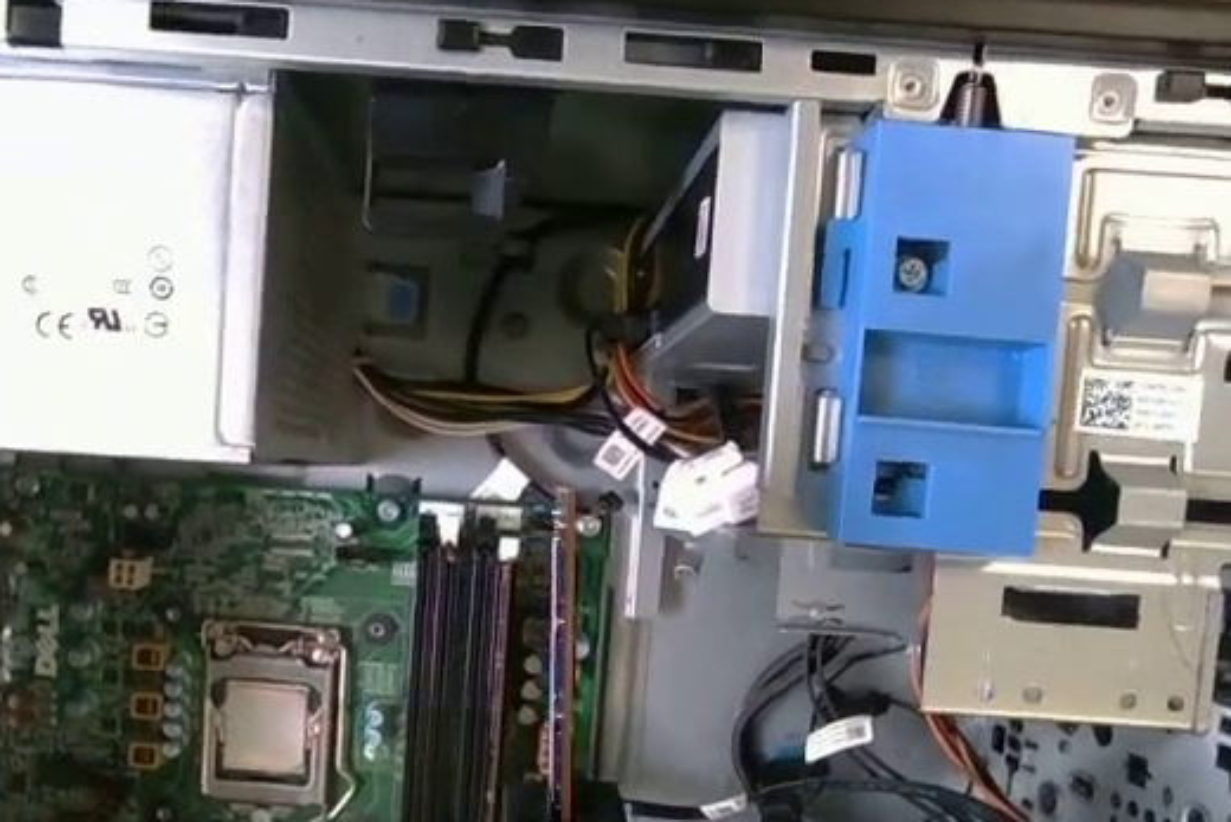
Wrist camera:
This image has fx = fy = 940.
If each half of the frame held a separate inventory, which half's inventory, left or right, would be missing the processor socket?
Right.

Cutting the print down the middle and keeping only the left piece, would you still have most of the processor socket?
Yes.

